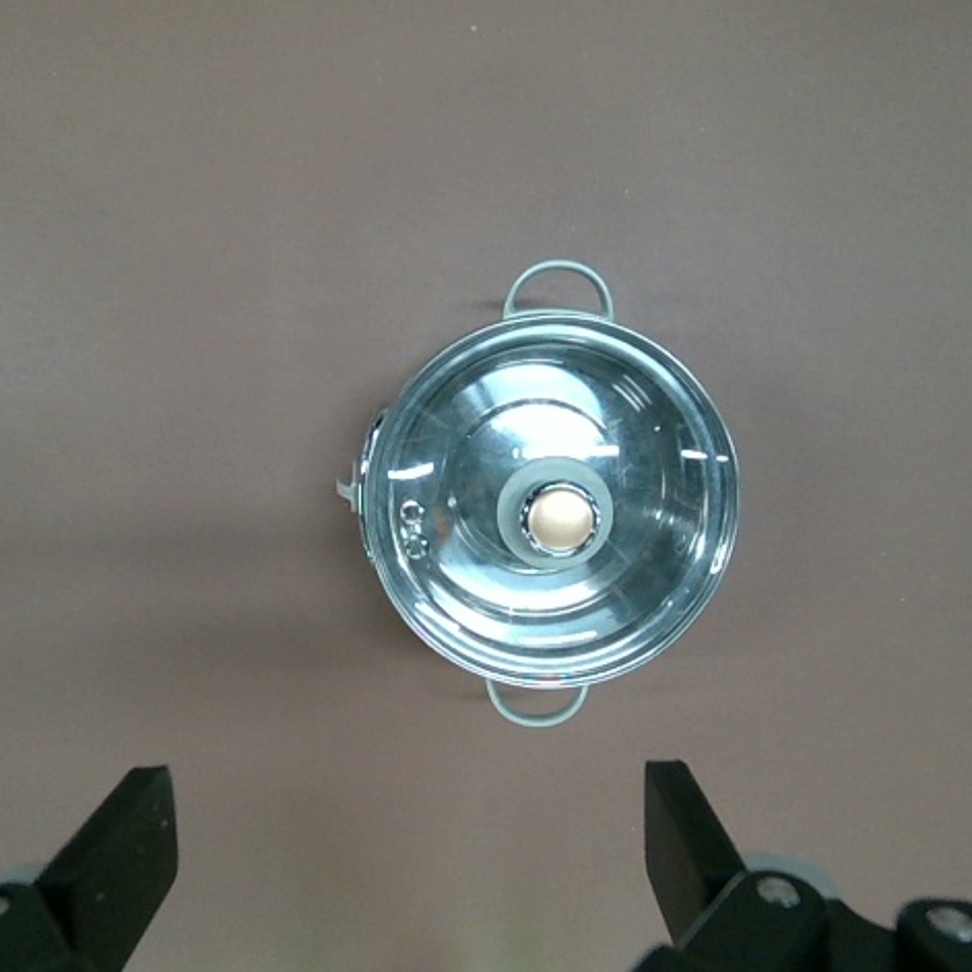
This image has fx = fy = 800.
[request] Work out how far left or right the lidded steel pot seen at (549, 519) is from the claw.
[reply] From here, 65 millimeters right.
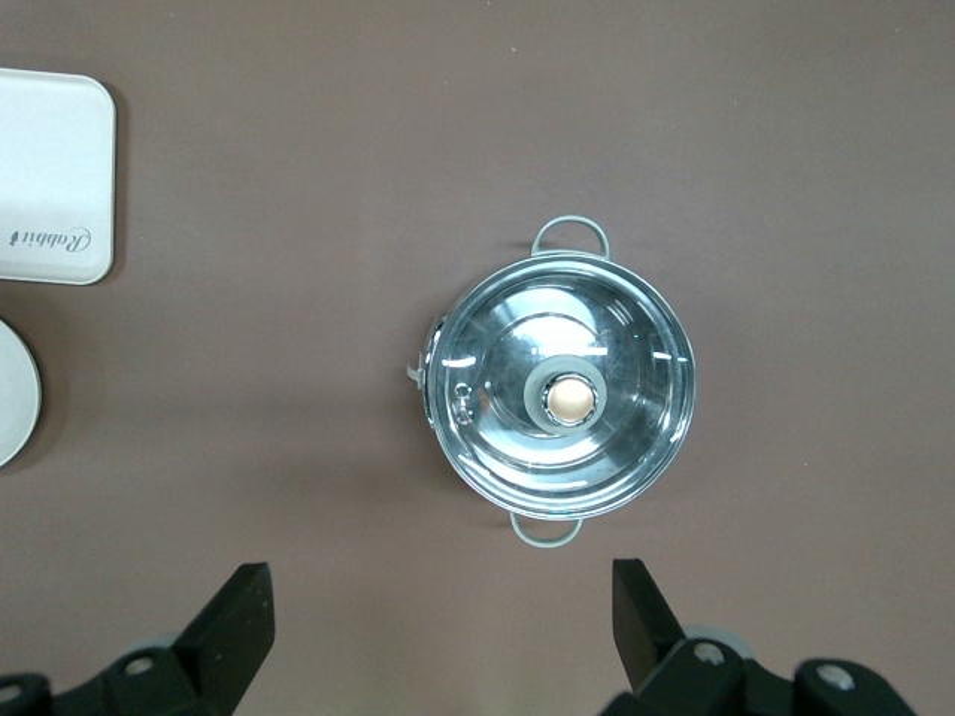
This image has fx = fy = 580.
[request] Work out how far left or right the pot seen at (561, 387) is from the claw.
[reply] From here, 81 millimeters right.
